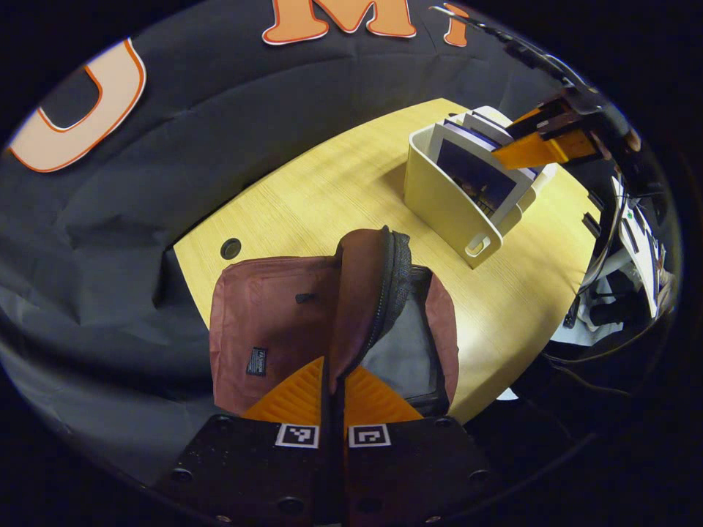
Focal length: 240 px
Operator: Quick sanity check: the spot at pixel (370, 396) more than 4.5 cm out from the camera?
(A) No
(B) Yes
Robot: B
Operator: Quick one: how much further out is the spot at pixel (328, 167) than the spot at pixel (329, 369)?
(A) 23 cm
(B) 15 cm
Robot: B
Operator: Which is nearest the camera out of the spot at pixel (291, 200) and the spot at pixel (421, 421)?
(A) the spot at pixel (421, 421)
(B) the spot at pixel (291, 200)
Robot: A
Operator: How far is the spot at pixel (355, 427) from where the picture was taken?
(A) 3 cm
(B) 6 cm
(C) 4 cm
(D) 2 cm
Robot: B
